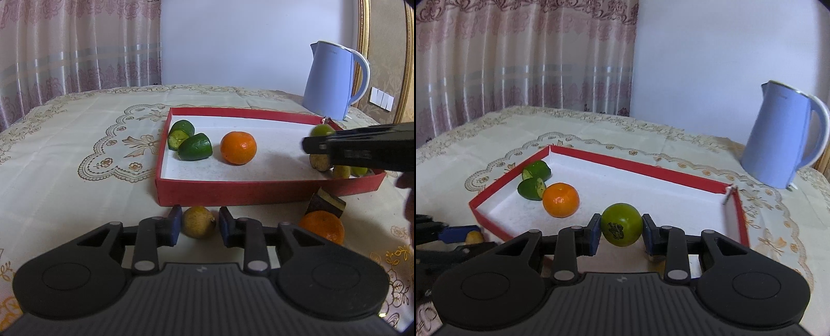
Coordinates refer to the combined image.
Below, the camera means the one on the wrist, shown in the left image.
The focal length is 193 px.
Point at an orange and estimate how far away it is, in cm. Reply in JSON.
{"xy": [238, 147], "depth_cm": 22.1}
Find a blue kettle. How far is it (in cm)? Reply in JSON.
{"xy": [334, 80], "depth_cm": 41.5}
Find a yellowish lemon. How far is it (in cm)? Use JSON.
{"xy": [198, 226], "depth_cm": 13.6}
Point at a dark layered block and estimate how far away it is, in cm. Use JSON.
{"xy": [326, 202], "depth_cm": 14.6}
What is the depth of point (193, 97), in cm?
48.9
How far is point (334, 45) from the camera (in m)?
0.364
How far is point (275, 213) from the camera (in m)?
0.173
